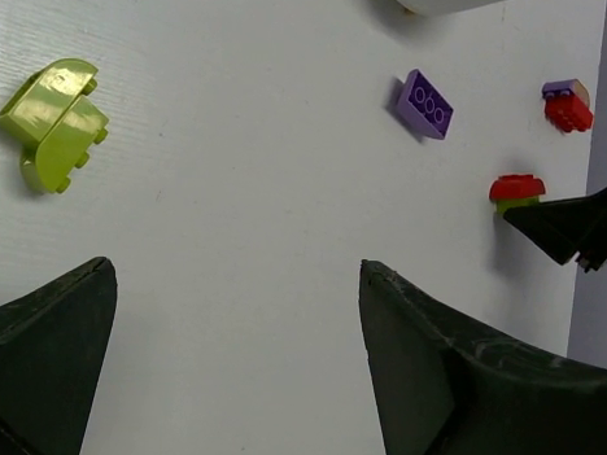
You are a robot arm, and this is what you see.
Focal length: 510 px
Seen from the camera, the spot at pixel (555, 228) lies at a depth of 52.7 cm.
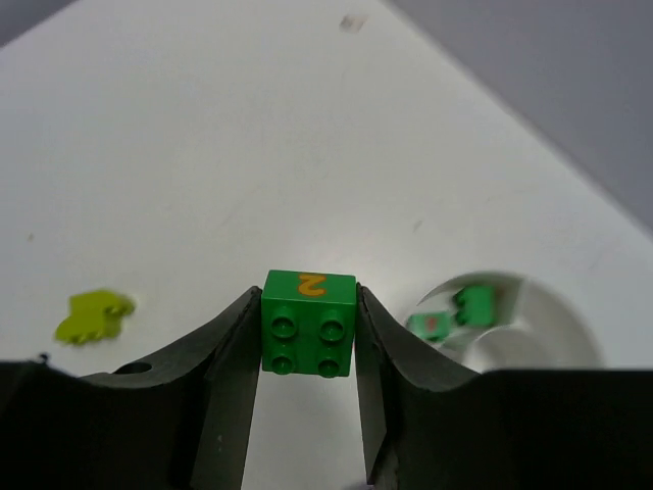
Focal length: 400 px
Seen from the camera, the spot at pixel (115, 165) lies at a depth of 44.2 cm.
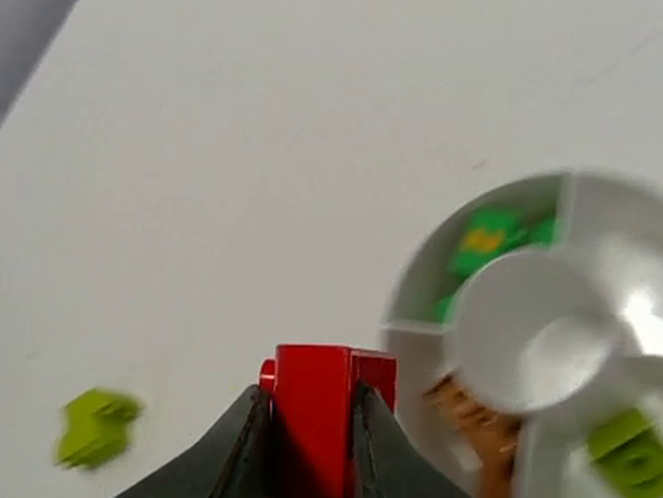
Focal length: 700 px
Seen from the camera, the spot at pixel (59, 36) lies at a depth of 73.7 cm.
